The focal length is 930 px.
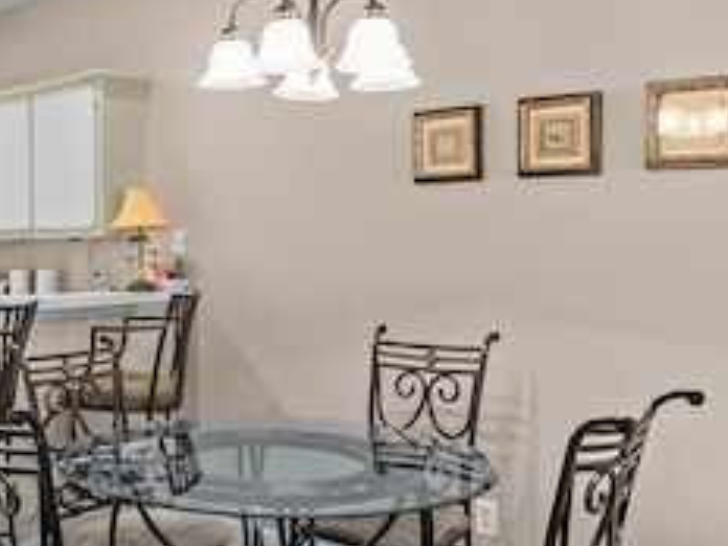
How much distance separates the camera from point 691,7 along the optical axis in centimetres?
314

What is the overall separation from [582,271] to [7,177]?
2.87m

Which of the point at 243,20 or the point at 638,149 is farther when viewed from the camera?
the point at 243,20

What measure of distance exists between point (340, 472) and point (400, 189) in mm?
1542

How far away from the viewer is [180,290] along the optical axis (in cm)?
418

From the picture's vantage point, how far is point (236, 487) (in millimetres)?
2190

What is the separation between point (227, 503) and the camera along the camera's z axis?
207 cm

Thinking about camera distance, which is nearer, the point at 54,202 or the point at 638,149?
the point at 638,149

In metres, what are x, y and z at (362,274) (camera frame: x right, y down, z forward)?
(-0.04, 0.00, 3.81)

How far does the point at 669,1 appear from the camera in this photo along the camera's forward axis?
3.18 metres

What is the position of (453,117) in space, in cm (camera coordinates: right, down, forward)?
(29, -57, 355)

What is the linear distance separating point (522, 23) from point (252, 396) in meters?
1.87

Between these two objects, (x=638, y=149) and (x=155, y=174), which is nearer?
(x=638, y=149)

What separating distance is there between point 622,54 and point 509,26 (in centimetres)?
40

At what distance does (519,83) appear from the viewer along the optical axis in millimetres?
3443

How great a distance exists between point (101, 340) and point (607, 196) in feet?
6.54

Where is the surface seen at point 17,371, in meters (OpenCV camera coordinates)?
(-1.11, 0.32, 2.84)

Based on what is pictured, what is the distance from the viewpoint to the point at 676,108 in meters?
3.16

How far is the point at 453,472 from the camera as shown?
248 centimetres

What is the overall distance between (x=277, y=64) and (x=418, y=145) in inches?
56.2

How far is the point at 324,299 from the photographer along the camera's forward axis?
3.90 meters
